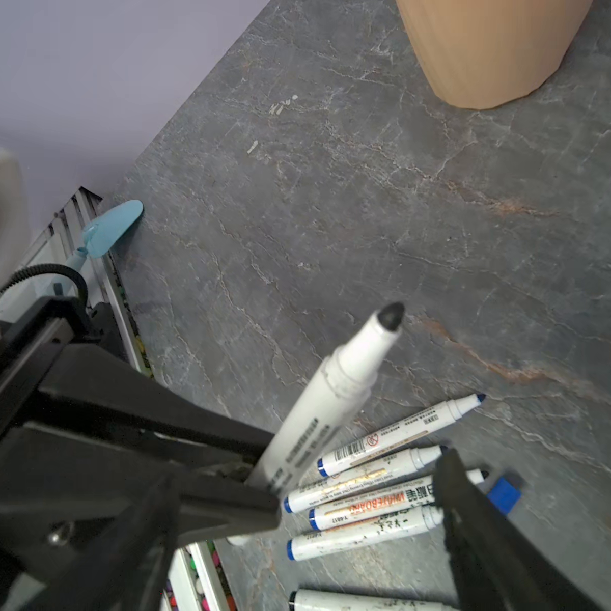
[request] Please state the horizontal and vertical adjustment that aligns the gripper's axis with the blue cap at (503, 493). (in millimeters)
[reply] 116 to the right; 102 down
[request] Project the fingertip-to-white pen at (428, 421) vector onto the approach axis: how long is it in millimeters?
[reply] 105
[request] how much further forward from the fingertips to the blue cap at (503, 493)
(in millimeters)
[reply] 69
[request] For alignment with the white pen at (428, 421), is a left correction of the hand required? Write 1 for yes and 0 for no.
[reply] 0
